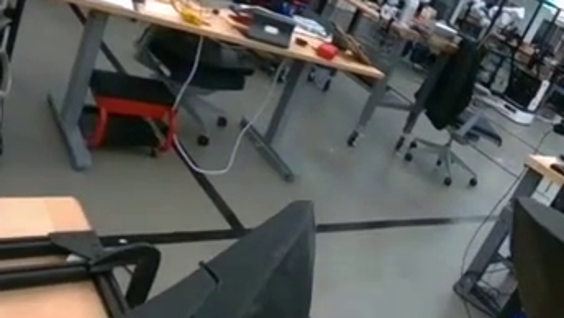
Query: depth from camera for point <300, 154>
[metres] Round it.
Result: 3.5 meters.
Query: What is the distance between the camera and point <559, 28> in metres? Round it.
Result: Maybe 4.4 meters.
Query: Estimate, in the real 3D scene, the distance from point <559, 28> to point <300, 154>. [metres] Round it.
Result: Best guess: 2.8 meters.
Query: How far from point <15, 168> is point <56, 128> in metres? Round it.
Result: Somewhere around 0.4 meters.
Query: What depth would a depth sensor at the camera report for point <15, 168> in metres? Round it.
Result: 2.3 meters.
Query: please estimate depth for point <381, 140>
[metres] Round it.
Result: Depth: 4.4 meters.
Query: farther from camera: point <346, 117> than point <377, 290>? True or false?
Result: True.
